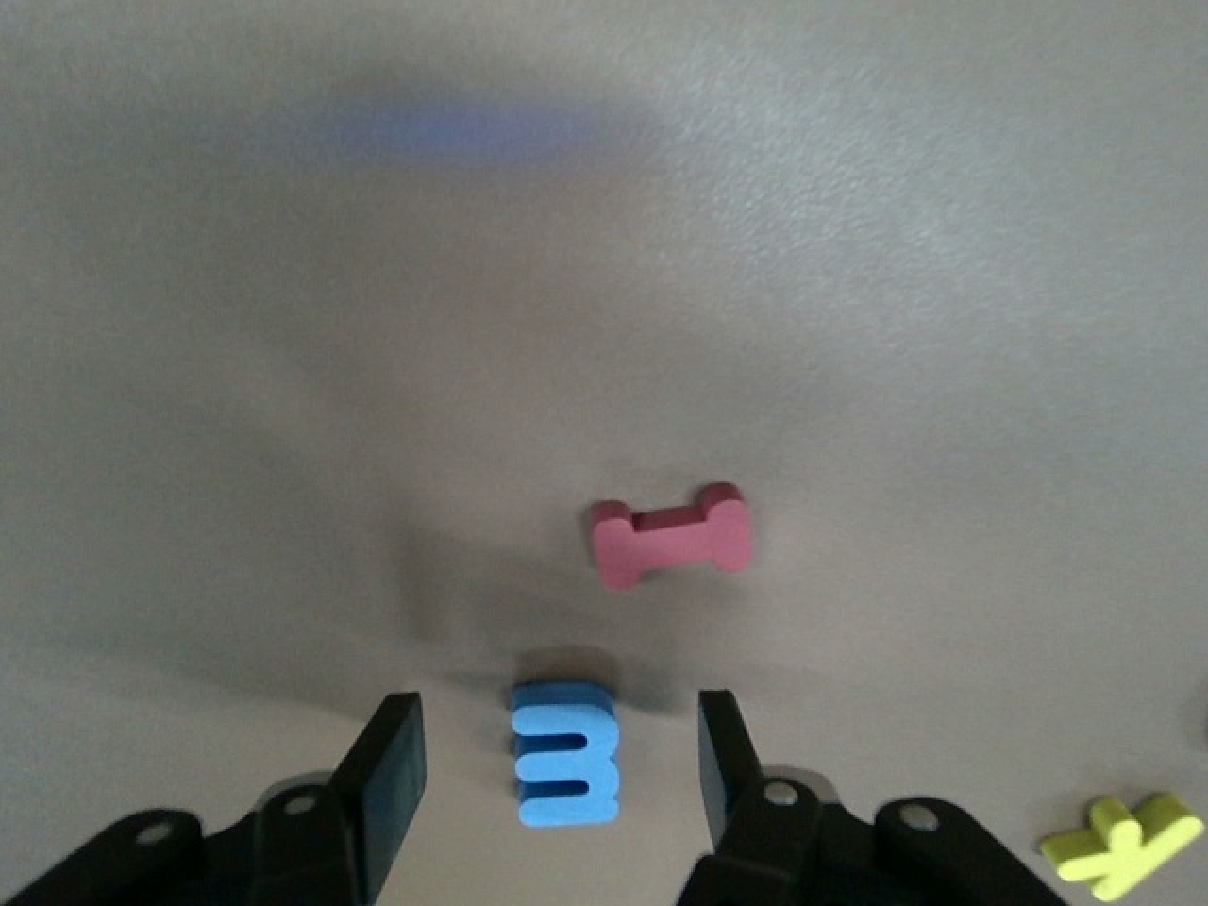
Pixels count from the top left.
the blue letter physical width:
23 mm
